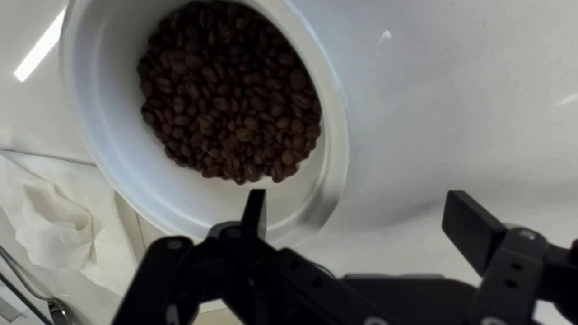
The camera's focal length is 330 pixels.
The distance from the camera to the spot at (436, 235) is 8.2 in.
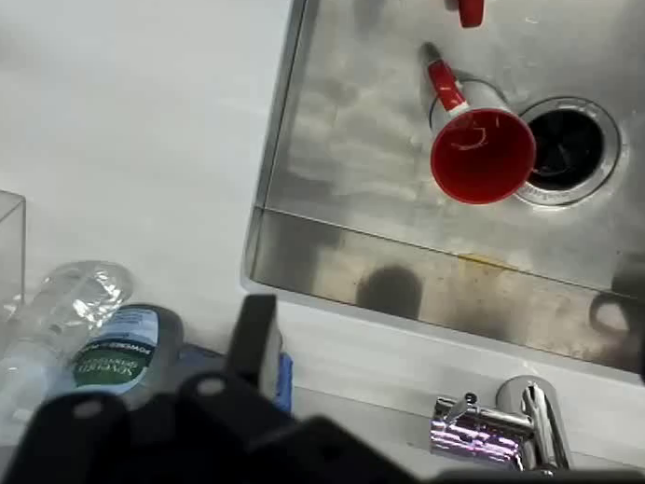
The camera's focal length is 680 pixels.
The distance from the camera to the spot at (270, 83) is 20.0 in.
